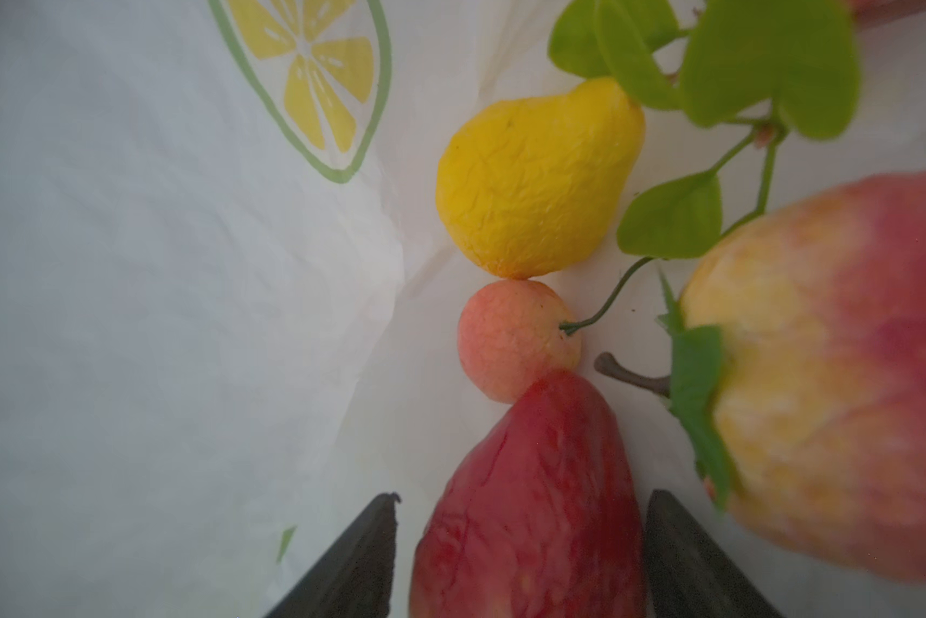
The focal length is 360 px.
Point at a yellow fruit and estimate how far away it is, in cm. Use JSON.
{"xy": [535, 164], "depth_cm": 9.1}
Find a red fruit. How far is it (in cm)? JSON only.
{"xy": [532, 542], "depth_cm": 7.4}
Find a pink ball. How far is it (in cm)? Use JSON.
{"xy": [514, 345], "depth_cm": 10.4}
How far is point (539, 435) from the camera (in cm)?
8.8
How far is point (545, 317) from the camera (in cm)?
10.7
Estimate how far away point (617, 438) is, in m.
0.099
